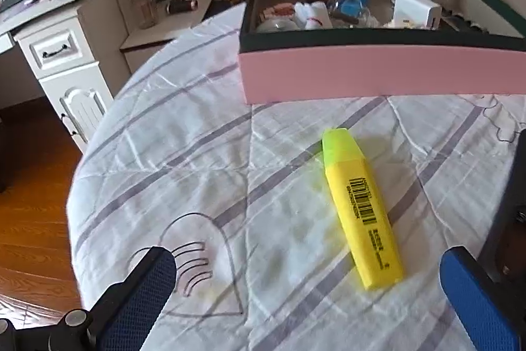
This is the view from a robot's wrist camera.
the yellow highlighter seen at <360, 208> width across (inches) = 1.0
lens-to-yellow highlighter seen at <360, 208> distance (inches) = 6.5
